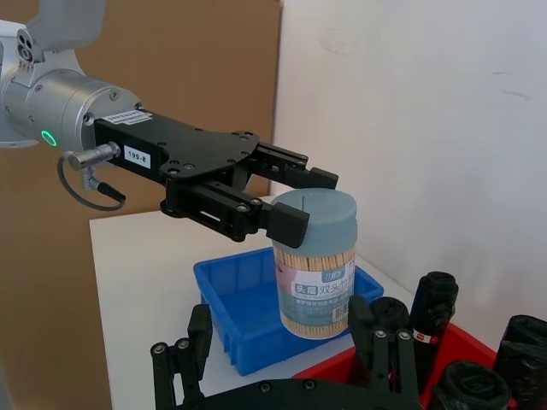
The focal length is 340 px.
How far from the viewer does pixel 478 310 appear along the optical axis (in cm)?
50.2

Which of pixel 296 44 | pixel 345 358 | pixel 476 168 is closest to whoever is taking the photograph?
pixel 345 358

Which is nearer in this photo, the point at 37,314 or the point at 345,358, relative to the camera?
the point at 345,358

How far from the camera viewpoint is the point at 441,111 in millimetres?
507

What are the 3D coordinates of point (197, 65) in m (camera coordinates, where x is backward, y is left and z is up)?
(-0.755, 0.169, 0.316)

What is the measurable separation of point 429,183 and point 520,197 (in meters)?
0.133

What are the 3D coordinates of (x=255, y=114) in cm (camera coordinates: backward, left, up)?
(-87.2, 4.2, 23.7)

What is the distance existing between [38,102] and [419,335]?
1.365 feet

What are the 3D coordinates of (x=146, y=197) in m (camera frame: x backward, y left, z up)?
(-0.817, 0.305, 0.019)

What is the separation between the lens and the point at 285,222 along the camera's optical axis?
0.535ft

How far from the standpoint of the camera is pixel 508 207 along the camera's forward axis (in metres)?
0.443

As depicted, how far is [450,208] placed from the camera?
51.6 cm

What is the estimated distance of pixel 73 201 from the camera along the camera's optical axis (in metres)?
0.718

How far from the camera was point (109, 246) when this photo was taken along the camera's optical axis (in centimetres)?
66.3

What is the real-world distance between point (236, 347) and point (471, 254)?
36.6cm

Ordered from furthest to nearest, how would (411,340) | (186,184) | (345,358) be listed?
(345,358), (186,184), (411,340)

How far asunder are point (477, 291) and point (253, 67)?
2.186 feet

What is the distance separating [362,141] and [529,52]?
29.2cm

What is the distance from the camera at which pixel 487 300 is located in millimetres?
486

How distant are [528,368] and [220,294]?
0.398 m

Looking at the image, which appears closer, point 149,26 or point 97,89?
point 97,89

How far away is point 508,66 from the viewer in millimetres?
421

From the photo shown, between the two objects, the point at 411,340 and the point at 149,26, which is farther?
the point at 149,26
